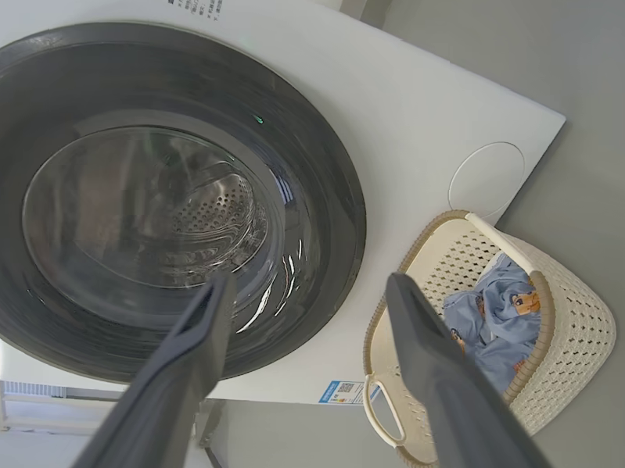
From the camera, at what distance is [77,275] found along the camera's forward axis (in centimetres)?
46.8

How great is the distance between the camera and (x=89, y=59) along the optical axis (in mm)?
300

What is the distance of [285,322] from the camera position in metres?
0.51

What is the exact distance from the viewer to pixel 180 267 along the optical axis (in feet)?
1.71

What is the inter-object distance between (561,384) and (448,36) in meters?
0.67

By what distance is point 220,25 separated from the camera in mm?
336

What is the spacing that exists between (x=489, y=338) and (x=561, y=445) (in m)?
0.13

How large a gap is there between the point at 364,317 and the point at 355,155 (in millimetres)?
264

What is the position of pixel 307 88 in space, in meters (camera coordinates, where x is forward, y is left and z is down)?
(0.383, 0.005, -0.146)

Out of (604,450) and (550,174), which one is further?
(550,174)

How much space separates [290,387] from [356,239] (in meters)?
0.33

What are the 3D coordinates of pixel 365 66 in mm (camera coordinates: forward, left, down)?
(384, -54, -169)

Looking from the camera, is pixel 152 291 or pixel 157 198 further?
pixel 152 291

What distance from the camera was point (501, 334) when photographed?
0.38 metres

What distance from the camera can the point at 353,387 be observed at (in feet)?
2.22

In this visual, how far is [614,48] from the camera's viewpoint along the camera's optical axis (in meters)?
0.45

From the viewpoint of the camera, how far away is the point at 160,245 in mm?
499

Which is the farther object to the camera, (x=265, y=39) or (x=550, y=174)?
(x=550, y=174)

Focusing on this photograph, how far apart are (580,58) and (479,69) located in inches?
7.57

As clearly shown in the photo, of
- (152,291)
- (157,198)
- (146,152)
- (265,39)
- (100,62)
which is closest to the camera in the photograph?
(100,62)

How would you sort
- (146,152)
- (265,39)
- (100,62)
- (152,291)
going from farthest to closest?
1. (152,291)
2. (146,152)
3. (265,39)
4. (100,62)

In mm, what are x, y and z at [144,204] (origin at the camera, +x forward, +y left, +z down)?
(456, 202, -36)

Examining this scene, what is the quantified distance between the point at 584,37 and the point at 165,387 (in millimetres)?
637
